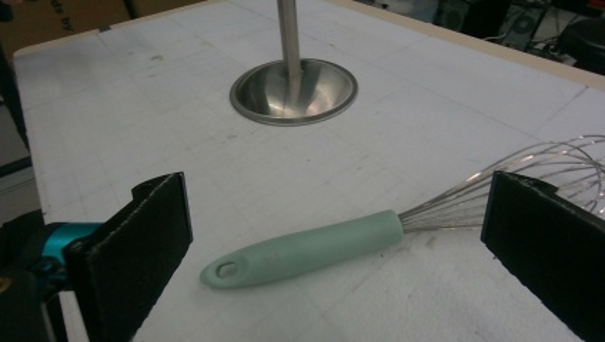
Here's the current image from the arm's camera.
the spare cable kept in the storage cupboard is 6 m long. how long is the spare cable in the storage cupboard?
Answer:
the spare cable is 6 m long.
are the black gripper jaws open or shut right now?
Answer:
the gripper jaws are open.
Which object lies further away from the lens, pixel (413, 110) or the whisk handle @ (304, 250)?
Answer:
It's pixel (413, 110).
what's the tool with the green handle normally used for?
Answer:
whisking or beating food
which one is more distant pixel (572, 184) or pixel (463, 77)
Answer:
Pixel (463, 77).
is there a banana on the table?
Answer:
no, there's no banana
